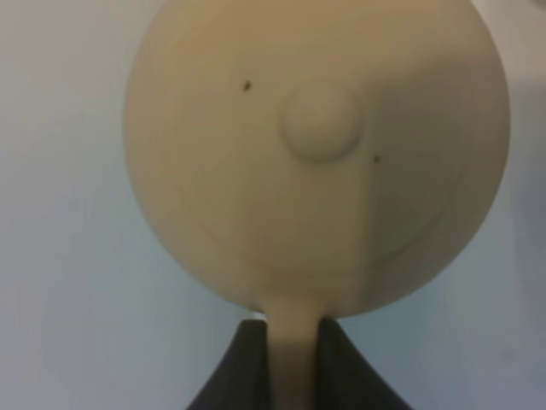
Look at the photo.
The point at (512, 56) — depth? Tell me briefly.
Relative to the camera, the point at (512, 56) sits at a depth of 17.6 cm.
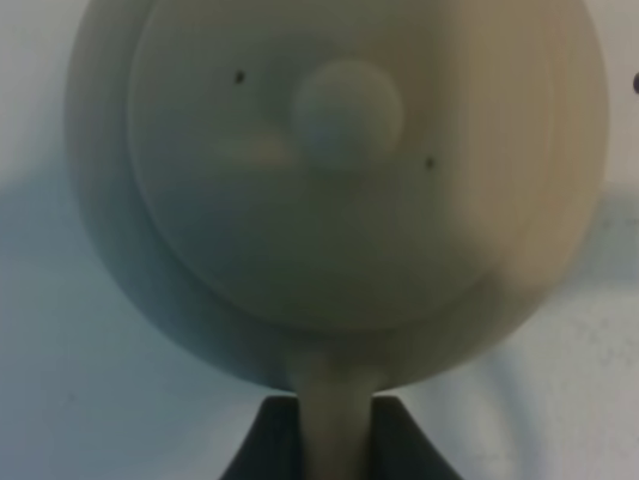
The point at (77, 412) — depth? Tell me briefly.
Relative to the camera, the point at (77, 412) sits at a depth of 18.3 cm.
